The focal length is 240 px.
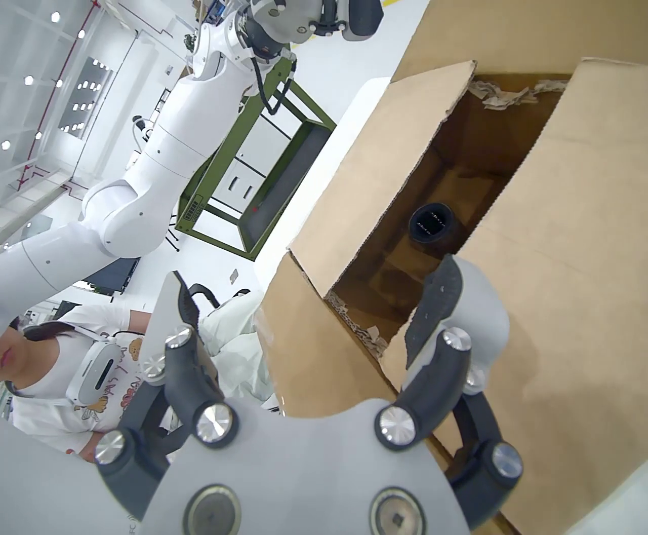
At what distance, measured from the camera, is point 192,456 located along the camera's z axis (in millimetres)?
50

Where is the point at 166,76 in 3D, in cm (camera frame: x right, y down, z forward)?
(-88.8, -110.2, 138.5)

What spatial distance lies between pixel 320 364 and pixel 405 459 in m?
0.169

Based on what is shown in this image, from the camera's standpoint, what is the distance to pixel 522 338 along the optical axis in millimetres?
114

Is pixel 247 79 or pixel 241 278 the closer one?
pixel 247 79

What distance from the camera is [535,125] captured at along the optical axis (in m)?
0.178

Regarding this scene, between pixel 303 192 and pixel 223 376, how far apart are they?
56.1 centimetres

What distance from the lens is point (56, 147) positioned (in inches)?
180.57

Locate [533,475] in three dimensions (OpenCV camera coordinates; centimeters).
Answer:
(9.9, 9.7, 9.3)

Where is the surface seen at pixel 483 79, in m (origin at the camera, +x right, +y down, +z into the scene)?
(0.138, -0.145, 0.179)

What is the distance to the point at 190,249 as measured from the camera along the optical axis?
11.189ft

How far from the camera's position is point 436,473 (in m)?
0.048

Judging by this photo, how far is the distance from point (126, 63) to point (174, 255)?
4.284m

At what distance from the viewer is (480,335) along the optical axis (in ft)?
0.239

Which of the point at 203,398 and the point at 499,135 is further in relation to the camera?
the point at 499,135

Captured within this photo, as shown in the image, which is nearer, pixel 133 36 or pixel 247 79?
pixel 247 79

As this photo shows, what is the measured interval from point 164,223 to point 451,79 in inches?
15.73

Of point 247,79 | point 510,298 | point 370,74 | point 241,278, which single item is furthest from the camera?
point 241,278

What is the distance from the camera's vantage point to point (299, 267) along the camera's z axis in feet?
0.920

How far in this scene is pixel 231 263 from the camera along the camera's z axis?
93.91 inches

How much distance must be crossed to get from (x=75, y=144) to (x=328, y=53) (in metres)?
5.717

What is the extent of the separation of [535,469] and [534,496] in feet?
0.038

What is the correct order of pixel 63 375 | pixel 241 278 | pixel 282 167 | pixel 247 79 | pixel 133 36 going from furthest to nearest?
pixel 133 36
pixel 241 278
pixel 282 167
pixel 63 375
pixel 247 79
